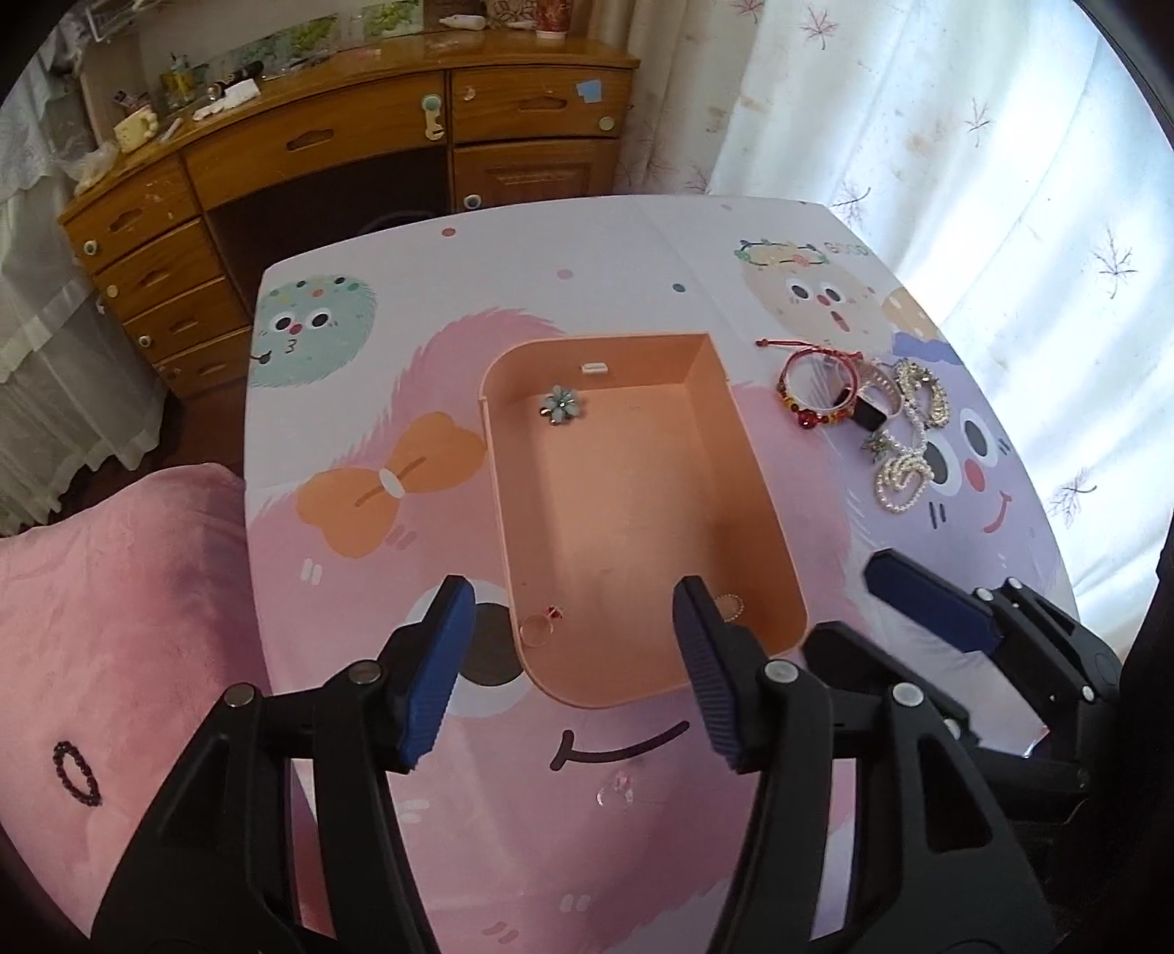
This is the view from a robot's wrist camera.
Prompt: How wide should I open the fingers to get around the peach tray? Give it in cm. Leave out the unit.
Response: 13.6

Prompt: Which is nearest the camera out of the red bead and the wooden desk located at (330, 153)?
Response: red bead

